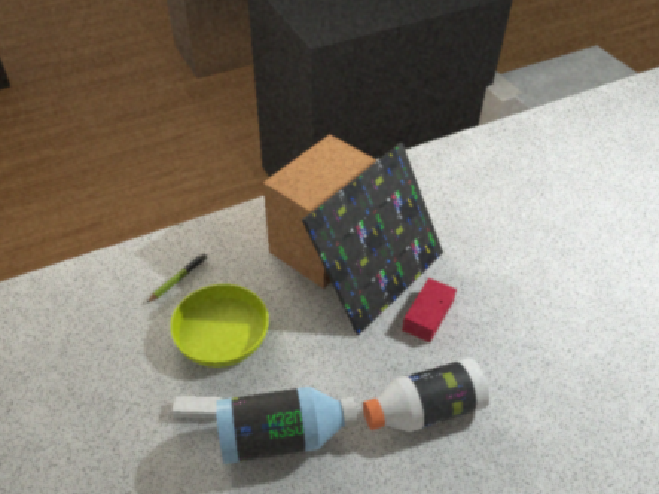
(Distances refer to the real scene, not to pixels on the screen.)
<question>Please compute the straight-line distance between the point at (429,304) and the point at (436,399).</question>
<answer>14.6 cm</answer>
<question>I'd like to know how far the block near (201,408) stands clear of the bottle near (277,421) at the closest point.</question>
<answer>0.6 cm</answer>
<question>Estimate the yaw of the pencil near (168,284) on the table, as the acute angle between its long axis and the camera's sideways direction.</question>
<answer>52°</answer>
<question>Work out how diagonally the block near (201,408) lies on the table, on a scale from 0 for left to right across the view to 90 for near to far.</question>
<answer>2°</answer>
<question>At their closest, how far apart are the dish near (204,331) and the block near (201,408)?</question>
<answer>3.8 cm</answer>
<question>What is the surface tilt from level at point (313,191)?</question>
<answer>0°</answer>
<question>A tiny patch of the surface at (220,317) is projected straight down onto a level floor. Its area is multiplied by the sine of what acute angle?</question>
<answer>90°</answer>
